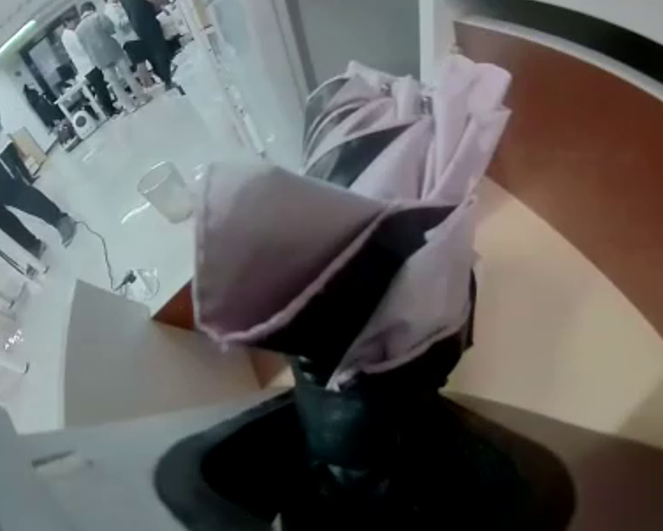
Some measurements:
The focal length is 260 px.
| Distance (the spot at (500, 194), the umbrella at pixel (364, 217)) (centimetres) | 19 |
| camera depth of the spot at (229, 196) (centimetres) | 5 |
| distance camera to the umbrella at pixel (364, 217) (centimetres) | 6 |
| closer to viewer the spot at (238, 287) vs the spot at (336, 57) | spot at (238, 287) |
